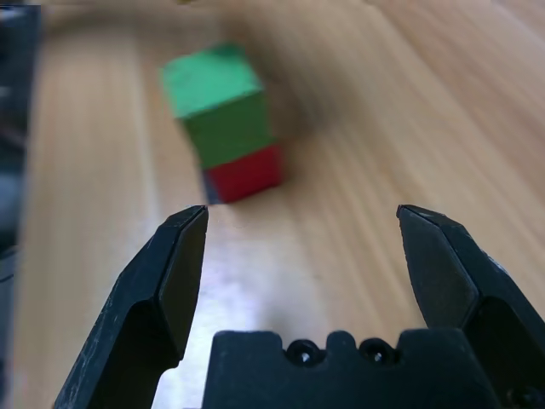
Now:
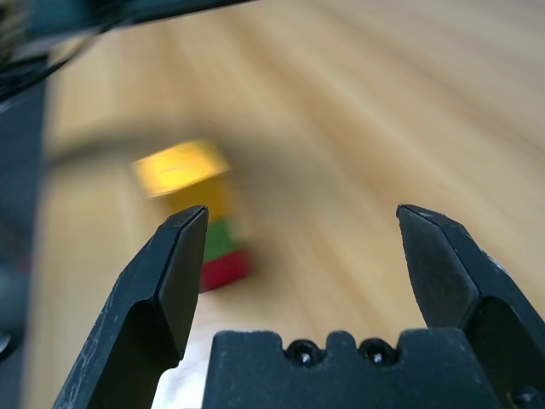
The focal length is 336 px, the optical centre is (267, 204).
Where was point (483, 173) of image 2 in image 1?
out of view
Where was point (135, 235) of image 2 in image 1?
[143, 138]
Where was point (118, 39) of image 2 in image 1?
out of view
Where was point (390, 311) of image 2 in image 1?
hidden
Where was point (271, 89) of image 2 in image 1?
out of view
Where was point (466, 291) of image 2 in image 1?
on the gripper
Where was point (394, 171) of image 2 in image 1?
[492, 65]
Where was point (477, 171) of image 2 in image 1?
out of view
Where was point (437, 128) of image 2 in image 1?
out of view
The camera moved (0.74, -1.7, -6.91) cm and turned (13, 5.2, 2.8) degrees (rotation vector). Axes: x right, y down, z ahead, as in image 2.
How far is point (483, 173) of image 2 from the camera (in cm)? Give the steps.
Match in image 1: out of view, so can't triangulate
Estimated depth ≈ 33.6 cm
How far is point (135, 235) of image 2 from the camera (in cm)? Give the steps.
Match in image 1: (143, 138)
Lens distortion: small
Corrected for the turn = (143, 138) rotated by (-13, -5.2, -2.8) degrees = (108, 221)
Parallax in x = 108 − 135 = -27 px
Pixels from centre = 108 − 267 = -159 px
Depth = (focal length × move right − pixels from centre × move ahead) / parallax = (336 × 0.74 − (-159) × (-6.91)) / (-27) = (248.64 − 1098.69) / (-27) = -850.05 / (-27) = 31.5 cm
